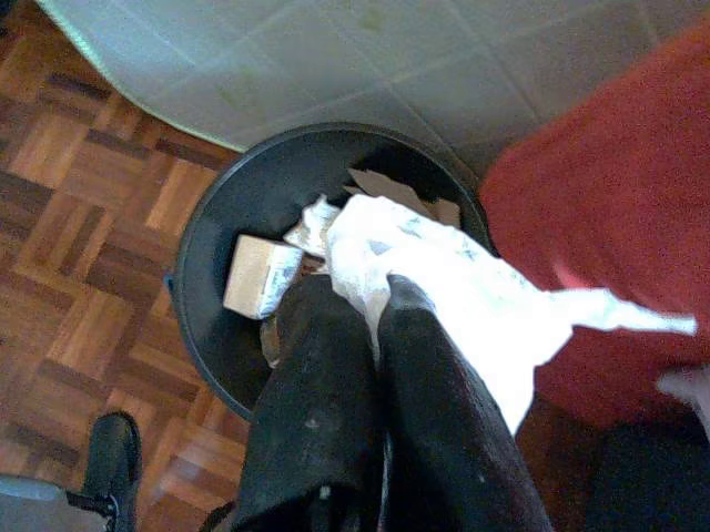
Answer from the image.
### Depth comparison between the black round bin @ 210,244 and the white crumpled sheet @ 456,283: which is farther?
The black round bin.

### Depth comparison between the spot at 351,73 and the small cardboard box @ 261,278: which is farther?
The small cardboard box @ 261,278.

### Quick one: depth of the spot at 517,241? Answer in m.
0.316 metres.

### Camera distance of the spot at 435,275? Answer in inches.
4.6 inches.

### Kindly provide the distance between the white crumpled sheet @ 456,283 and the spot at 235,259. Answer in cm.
39.9 centimetres.

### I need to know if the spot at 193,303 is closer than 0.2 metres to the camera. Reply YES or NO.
NO.

